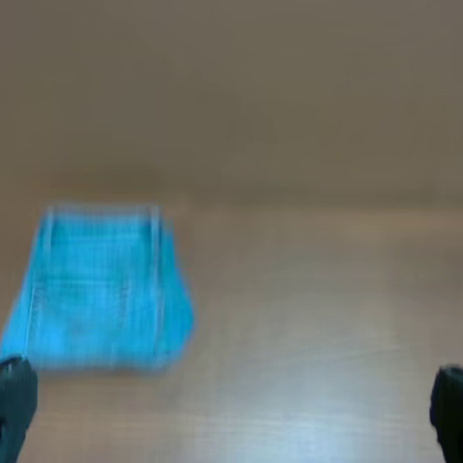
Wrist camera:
[request] Find the true width of the small pale blue scrap.
[reply] 23.5 cm
[request] Estimate the camera's range to the small pale blue scrap.
[reply] 58.7 cm
